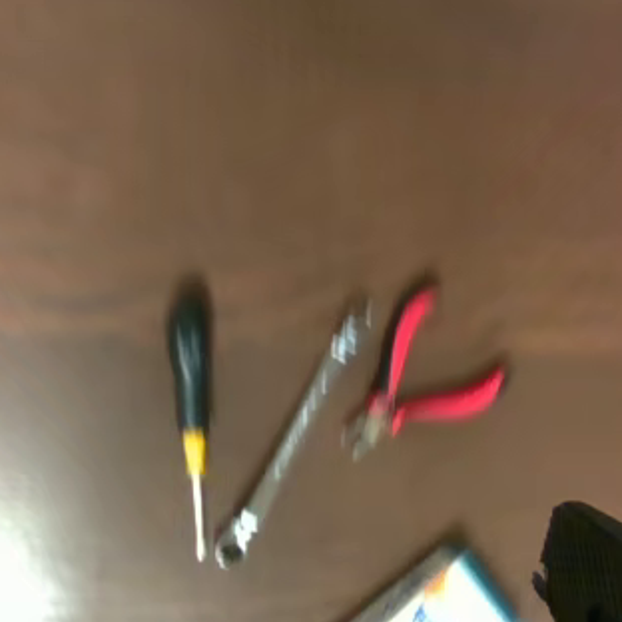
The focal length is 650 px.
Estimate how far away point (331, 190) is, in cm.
37.1
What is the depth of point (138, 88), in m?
0.35
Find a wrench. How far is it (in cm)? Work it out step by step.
Pixel: (355, 329)
Endpoints: (221, 564), (369, 304)
Span in the image = sqrt((369 - 221)^2 + (564 - 304)^2) = 299 px
True span ≈ 17.4 cm
Depth = focal length * true span / span in the image = 650 * 17.4 / 299 = 37.8 cm
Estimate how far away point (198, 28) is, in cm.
35.3
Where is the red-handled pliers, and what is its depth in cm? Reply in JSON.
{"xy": [457, 403], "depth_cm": 38.1}
